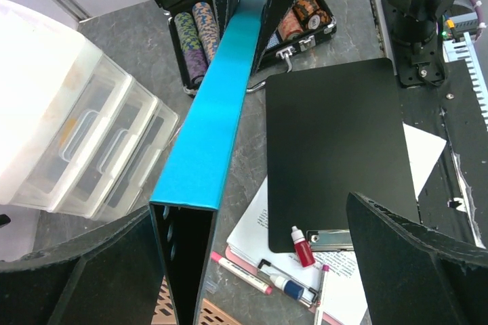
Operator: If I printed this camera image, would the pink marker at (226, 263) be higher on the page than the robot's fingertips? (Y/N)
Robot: N.
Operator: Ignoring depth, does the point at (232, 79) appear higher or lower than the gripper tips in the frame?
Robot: Higher.
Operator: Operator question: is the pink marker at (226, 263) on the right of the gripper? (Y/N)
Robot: N.
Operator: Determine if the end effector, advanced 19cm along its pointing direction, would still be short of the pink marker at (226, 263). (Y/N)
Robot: N.
